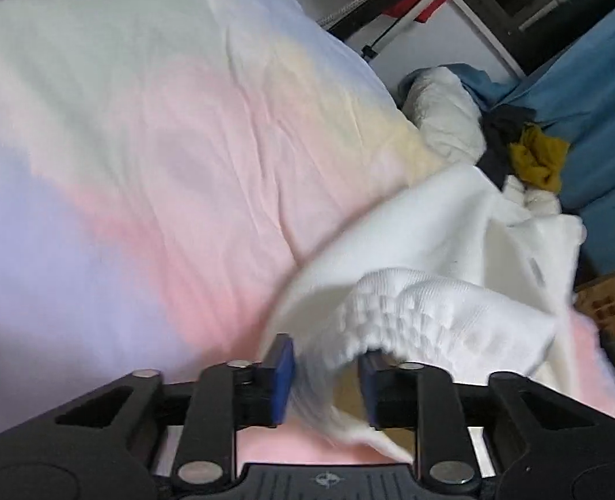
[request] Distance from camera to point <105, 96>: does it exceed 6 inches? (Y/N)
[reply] Y
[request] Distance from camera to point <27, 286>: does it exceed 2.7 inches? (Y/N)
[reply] Y
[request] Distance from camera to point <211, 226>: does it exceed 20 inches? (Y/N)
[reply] N
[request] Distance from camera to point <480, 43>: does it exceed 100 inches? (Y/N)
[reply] N
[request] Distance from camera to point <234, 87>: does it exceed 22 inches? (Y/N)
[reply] N
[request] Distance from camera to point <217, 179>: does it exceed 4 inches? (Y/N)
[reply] Y
